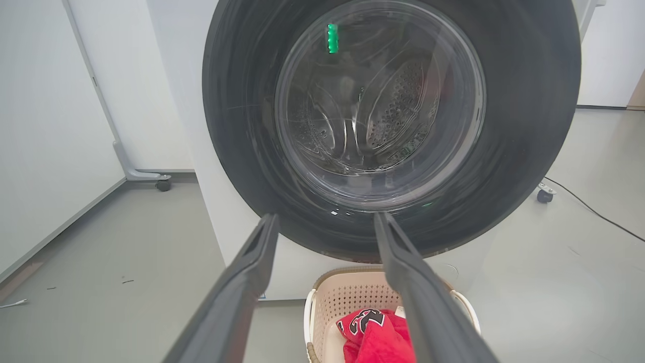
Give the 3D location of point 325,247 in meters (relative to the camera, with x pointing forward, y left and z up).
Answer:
(0.443, -0.004, -0.097)

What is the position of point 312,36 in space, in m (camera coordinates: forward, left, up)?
(0.330, 0.014, 0.212)

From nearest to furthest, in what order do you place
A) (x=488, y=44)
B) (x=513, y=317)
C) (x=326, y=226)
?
(x=488, y=44) < (x=326, y=226) < (x=513, y=317)

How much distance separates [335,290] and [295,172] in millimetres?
277

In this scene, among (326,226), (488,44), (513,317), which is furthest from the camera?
(513,317)

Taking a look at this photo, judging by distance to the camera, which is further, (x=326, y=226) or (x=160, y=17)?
(x=326, y=226)

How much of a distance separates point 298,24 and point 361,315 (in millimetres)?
486

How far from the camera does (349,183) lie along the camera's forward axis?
0.430 m

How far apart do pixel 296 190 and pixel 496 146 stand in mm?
309

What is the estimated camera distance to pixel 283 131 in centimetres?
38.9

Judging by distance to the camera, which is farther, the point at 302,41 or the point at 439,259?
the point at 439,259

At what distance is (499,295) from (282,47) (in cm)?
81.9

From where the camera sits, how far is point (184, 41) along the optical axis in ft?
1.038

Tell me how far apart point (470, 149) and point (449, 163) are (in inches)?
1.46

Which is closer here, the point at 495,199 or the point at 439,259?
the point at 495,199

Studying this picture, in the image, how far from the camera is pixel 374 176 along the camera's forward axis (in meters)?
0.448

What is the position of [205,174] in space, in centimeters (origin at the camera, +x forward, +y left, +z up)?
(42.2, 20.0, 3.2)

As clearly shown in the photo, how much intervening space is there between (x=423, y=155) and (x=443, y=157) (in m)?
0.034

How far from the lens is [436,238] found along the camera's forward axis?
1.320ft

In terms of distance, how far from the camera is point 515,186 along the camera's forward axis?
353 millimetres

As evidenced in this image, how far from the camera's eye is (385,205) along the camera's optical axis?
428mm

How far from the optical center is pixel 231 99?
337mm

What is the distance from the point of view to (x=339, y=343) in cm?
48.9
